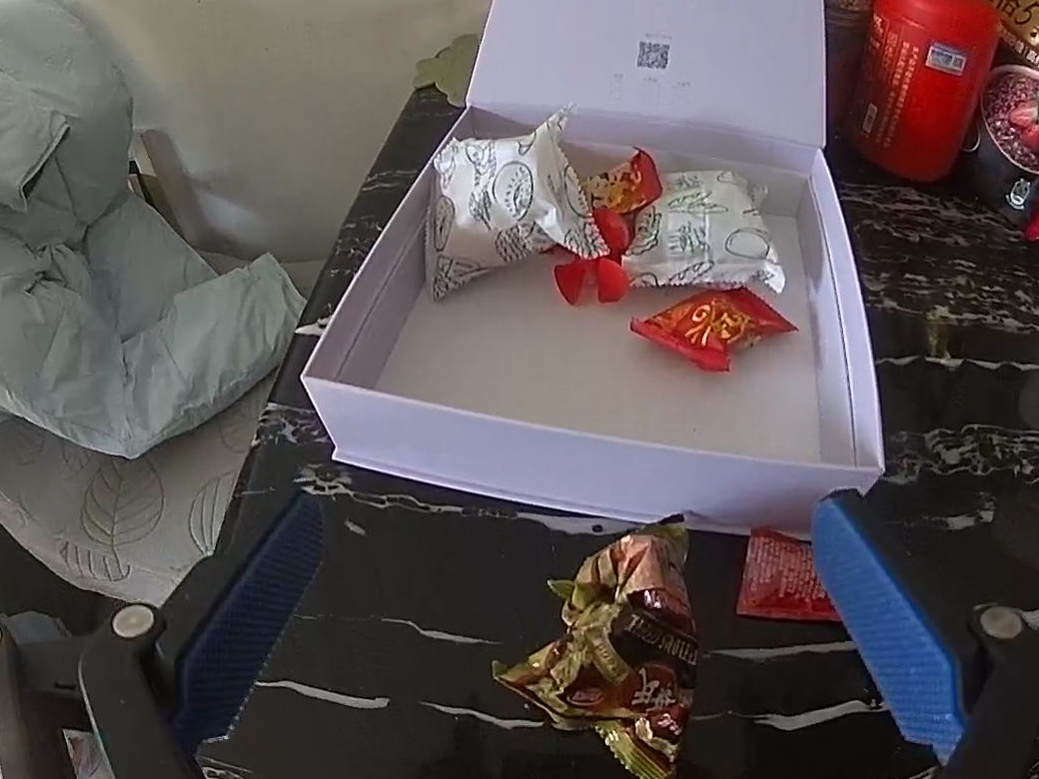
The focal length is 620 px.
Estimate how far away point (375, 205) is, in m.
0.39
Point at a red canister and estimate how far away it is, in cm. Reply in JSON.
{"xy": [936, 34], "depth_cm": 33.9}
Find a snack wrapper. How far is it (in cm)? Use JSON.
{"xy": [503, 201], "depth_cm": 28.7}
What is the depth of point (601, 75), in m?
0.36
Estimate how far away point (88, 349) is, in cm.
50.2
